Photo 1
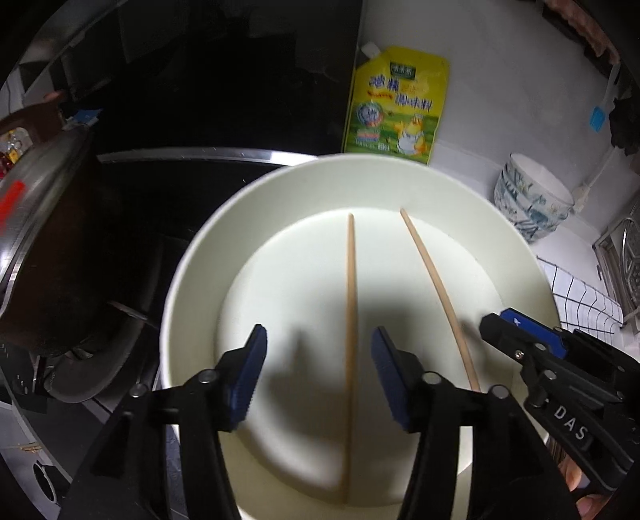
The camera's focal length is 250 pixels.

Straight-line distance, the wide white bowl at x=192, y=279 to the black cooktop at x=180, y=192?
around 19.9 cm
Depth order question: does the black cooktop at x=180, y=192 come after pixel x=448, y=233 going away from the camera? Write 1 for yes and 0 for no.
1
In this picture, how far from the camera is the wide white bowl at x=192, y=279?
around 13.4 cm
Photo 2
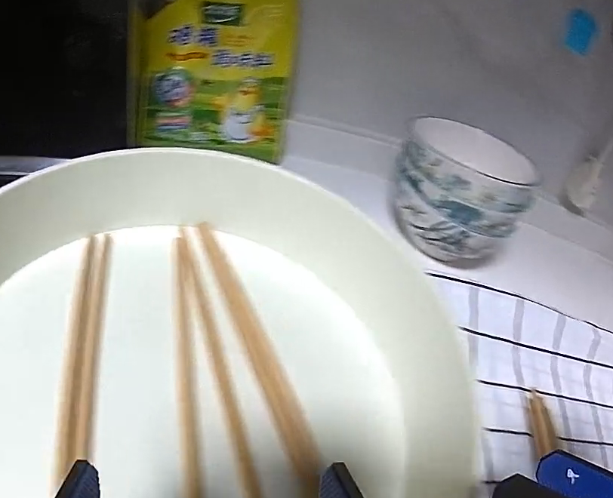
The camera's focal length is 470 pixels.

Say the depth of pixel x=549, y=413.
around 31.8 cm
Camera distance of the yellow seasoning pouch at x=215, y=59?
around 37.4 cm
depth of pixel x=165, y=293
around 26.3 cm
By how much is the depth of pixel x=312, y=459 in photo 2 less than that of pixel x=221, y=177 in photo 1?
7.1 cm
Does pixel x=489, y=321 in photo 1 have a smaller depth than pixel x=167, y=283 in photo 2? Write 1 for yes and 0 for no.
1
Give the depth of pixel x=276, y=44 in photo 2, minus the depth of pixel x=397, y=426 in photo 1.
23.7 cm
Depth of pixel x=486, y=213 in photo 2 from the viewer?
around 33.7 cm
